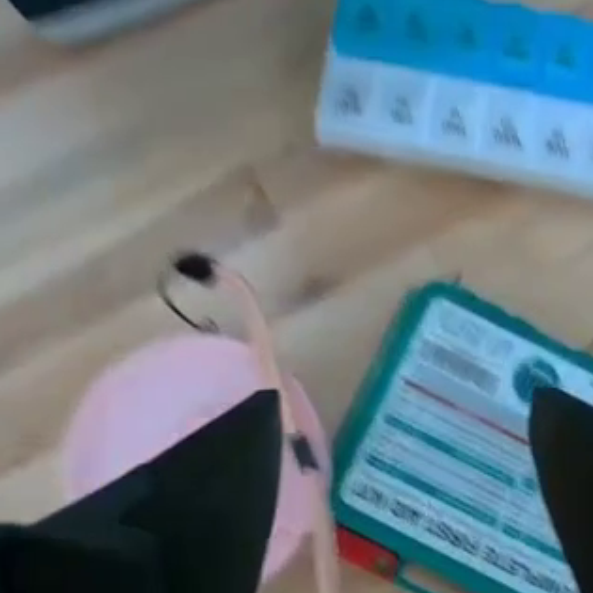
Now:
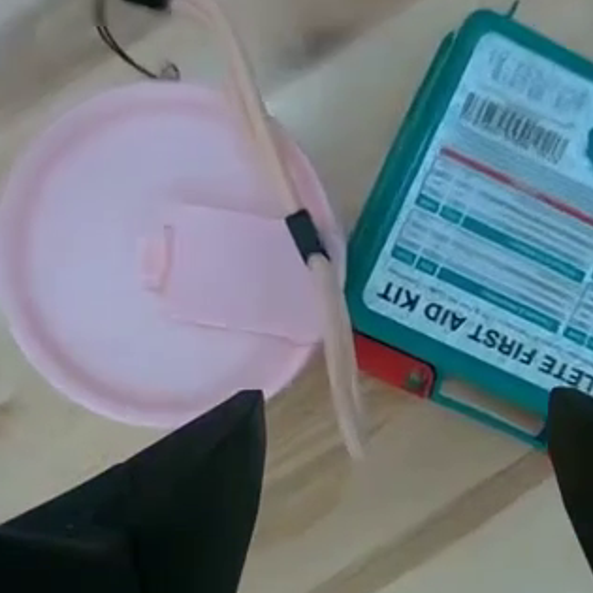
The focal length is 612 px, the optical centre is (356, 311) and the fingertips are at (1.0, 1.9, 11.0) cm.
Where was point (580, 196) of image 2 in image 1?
[510, 419]
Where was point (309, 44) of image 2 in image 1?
[307, 289]
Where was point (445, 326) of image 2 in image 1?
[407, 520]
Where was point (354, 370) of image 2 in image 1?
[335, 558]
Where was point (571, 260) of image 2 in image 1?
[504, 469]
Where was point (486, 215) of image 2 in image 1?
[438, 432]
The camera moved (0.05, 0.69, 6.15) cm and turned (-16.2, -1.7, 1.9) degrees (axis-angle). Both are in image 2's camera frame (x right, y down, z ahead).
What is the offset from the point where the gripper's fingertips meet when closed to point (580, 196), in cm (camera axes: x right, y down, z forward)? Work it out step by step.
Match in image 1: (510, 419)
Lens distortion: small
Without the rotation = (510, 419) rotated by (16.2, 1.7, -1.9) degrees = (529, 239)
Disparity in x = 529 − 580 = -51 px
Pixels from centre = 529 − 356 = 173 px
Depth = (focal length × move right − pixels from centre × move ahead) ÷ disparity = (612 × 0.05 − 173 × 6.15) ÷ (-51) = (30.6 − 1063.95) ÷ (-51) = -1033.35 ÷ (-51) = 20.3 cm
Right of the camera = (x − centre x) × depth ÷ focal length = (580 − 356) × 20.3 ÷ 612 = 7.4 cm
Down from the camera = (y − centre y) × depth ÷ focal length = (196 − 311) × 20.3 ÷ 612 = -3.8 cm
From the fingertips = (right, down, depth) − fingertips = (7.4, -3.8, 20.3) − (1.0, 1.9, 11.0) = (6.4, -5.7, 9.3) cm
Between the fingers? no
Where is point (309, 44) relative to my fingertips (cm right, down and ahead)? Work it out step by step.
Match in image 1: (307, 289)
Lens distortion: small
Without the rotation = (307, 289) rotated by (16.2, 1.7, -1.9) degrees = (320, 111)
Disparity in y = 111 − 44 = 67 px
Pixels from centre = 111 − 311 = -200 px
Depth = (focal length × move down − pixels from centre × move ahead) ÷ disparity = (612 × 0.69 − (-200) × 6.15) ÷ 67 = (422.28 − (-1230)) ÷ 67 = 1652.28 ÷ 67 = 24.7 cm
Right of the camera = (x − centre x) × depth ÷ focal length = (309 − 356) × 24.7 ÷ 612 = -1.9 cm
Down from the camera = (y − centre y) × depth ÷ focal length = (44 − 311) × 24.7 ÷ 612 = -10.8 cm
From the fingertips = (right, down, depth) − fingertips = (-1.9, -10.8, 24.7) − (1.0, 1.9, 11.0) = (-2.9, -12.7, 13.7) cm
Between the fingers? no
